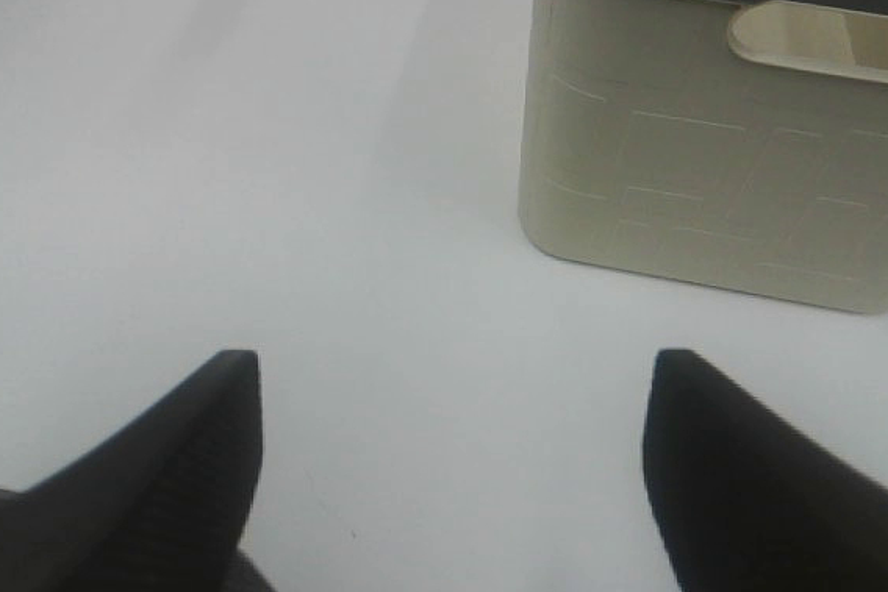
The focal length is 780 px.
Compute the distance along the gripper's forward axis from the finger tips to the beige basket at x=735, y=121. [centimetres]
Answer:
Roughly 18.9 cm ahead of the tips.
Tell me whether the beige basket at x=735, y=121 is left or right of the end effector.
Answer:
For the beige basket at x=735, y=121, it's right.
